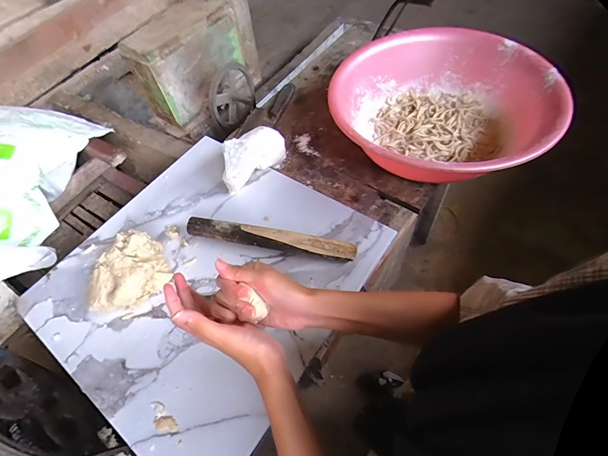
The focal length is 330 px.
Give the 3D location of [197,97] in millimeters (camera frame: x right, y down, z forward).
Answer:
(-345, -426, 1073)

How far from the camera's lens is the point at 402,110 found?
750mm

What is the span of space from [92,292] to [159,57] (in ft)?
2.234

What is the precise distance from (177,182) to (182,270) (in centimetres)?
21.0

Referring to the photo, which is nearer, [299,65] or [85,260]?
[85,260]

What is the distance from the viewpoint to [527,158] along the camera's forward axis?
19.98 inches

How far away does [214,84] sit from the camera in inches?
39.43

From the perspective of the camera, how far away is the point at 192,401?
1.552 ft

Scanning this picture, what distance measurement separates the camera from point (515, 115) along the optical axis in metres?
0.678

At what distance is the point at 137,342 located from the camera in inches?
20.69

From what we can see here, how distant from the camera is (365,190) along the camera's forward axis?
0.660 meters

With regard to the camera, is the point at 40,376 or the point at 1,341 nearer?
the point at 40,376

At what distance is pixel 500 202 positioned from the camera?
1.660 metres

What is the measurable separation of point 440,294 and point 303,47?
7.846 ft

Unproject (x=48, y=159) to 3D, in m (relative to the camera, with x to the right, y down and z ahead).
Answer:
(-0.737, -0.197, 0.953)

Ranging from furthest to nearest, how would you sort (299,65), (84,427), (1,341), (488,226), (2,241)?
(299,65) → (488,226) → (2,241) → (1,341) → (84,427)

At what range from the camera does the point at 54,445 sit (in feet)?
1.596

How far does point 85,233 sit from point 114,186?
0.636 feet

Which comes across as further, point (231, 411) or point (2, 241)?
point (2, 241)

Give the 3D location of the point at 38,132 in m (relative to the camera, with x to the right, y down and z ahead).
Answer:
(-0.748, -0.269, 0.931)

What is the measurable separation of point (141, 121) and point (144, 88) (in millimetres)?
818

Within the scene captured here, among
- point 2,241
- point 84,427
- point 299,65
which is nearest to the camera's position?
point 84,427

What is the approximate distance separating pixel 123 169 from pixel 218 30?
0.662 metres
